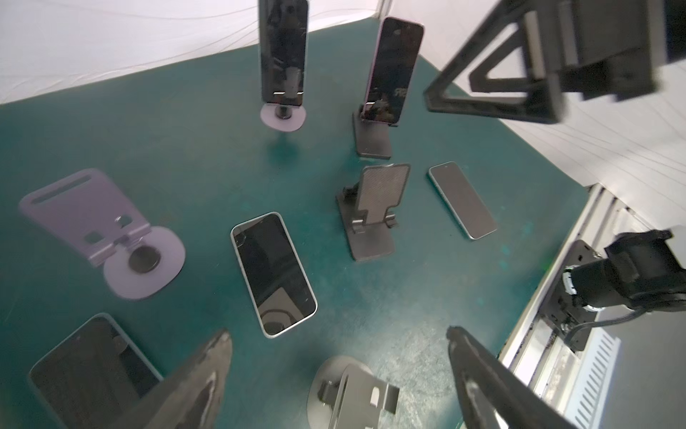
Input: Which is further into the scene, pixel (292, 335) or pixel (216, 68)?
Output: pixel (216, 68)
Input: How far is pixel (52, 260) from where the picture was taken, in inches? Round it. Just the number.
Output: 11
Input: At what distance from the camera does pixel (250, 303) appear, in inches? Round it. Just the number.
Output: 12
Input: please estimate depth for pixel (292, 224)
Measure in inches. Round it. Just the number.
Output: 15
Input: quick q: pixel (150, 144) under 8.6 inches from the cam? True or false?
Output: false
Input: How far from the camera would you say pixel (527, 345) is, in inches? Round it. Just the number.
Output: 14
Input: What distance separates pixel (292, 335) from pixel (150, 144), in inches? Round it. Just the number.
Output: 14
